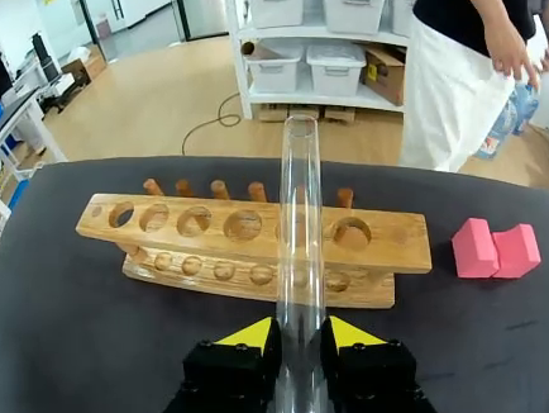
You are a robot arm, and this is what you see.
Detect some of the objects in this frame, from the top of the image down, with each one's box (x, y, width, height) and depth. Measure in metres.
1. white shelf: [238, 15, 171, 32], 1.023 m
2. white plastic bin: [245, 41, 59, 51], 1.276 m
3. white plastic bin: [306, 43, 60, 53], 1.211 m
4. cardboard box: [362, 46, 43, 59], 1.248 m
5. white shelf: [249, 68, 155, 45], 1.373 m
6. cardboard box: [288, 104, 32, 16], 1.494 m
7. cardboard box: [258, 104, 30, 19], 1.509 m
8. cardboard box: [324, 105, 31, 19], 1.461 m
9. wooden test tube rack: [76, 194, 355, 114], 0.138 m
10. pink block: [452, 218, 48, 61], 0.196 m
11. pink block: [492, 224, 49, 55], 0.193 m

